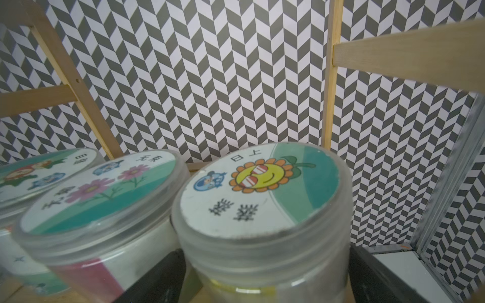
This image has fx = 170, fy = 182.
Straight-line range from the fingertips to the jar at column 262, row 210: 0.042 m.
